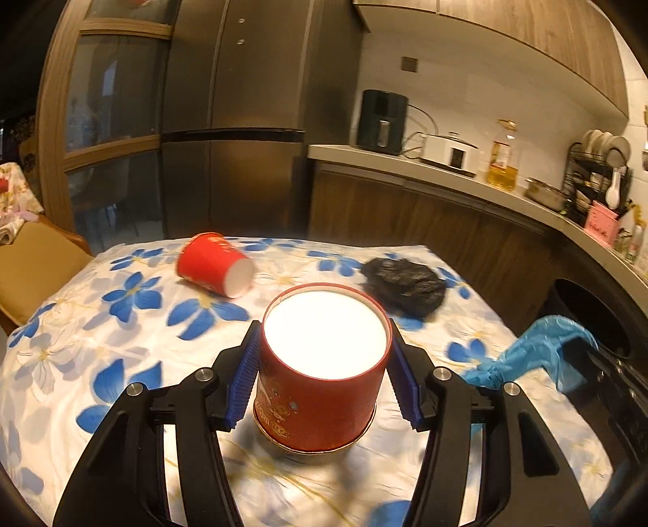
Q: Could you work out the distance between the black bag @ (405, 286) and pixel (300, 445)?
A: Approximately 21.5 centimeters.
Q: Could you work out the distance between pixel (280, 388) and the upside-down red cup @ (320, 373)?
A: Approximately 2.1 centimeters.
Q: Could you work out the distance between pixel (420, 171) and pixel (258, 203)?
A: Approximately 55.6 centimeters.
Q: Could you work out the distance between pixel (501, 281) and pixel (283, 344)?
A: Approximately 98.3 centimeters.
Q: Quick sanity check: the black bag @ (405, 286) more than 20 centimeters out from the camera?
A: Yep.
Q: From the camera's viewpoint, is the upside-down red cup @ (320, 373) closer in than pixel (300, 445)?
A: Yep.
